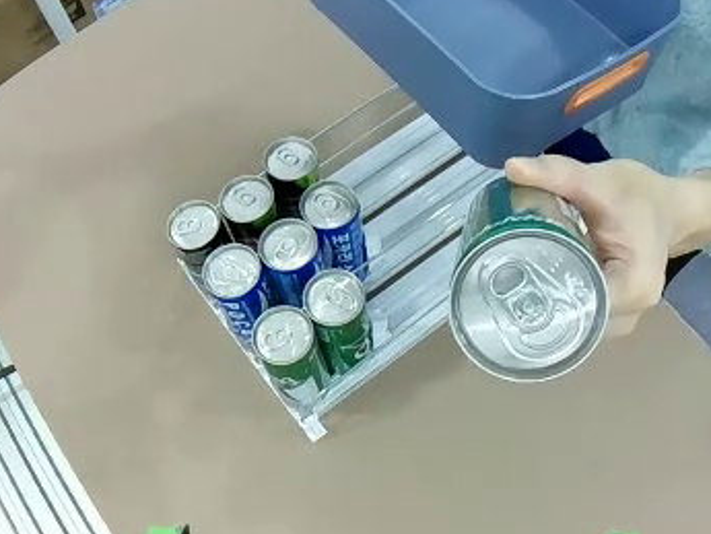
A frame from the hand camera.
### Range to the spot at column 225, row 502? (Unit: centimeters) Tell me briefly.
68.4cm or so.

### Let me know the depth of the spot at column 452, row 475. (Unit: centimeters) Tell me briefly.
Roughly 67.6cm from the viewpoint.

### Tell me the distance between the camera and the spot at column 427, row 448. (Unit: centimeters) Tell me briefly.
I'd estimate 69.0cm.

